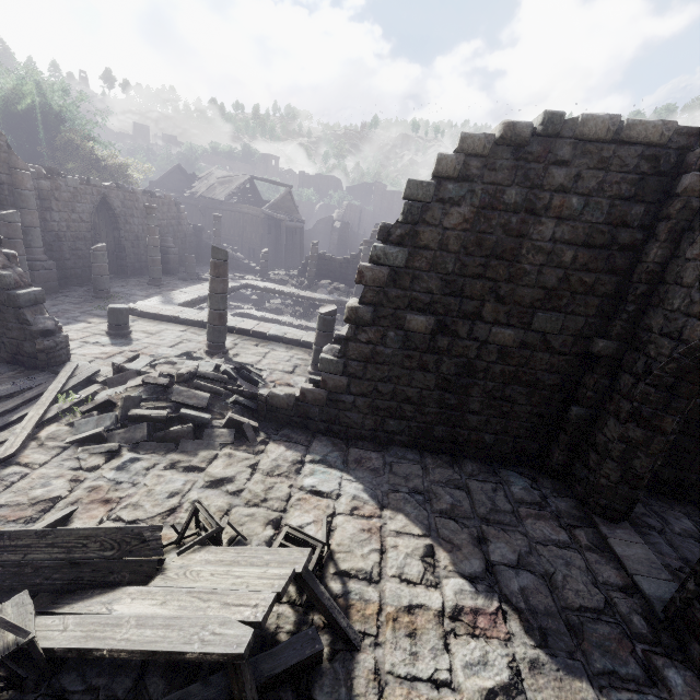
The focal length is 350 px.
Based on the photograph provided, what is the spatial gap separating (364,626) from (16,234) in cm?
1451

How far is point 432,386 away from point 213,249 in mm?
7346

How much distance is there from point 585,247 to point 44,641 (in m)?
9.20

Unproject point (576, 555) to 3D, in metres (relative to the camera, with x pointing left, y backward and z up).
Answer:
(-3.82, -5.89, -3.45)

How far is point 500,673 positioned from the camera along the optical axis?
4.12m

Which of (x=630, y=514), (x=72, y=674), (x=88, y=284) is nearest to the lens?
(x=72, y=674)

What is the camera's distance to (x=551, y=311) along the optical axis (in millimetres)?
6824

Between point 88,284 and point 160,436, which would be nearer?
point 160,436

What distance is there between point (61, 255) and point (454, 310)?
1759cm

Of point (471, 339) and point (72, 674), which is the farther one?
point (471, 339)

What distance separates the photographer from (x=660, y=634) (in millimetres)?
4809

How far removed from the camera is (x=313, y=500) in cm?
623

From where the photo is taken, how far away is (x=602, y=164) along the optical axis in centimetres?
592

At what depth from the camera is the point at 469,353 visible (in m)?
7.35

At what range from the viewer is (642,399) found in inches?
231

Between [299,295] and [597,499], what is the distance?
58.8 ft

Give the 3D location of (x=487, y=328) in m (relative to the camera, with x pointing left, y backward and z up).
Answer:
(-2.79, -7.12, 0.43)

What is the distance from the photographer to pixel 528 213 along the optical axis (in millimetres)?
6312

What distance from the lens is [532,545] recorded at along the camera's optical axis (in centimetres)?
597

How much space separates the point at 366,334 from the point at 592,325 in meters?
4.40

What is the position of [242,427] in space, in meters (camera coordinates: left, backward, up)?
(2.31, -7.50, -1.65)

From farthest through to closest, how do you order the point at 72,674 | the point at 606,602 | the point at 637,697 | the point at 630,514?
the point at 630,514 > the point at 606,602 > the point at 637,697 > the point at 72,674

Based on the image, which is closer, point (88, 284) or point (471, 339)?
point (471, 339)
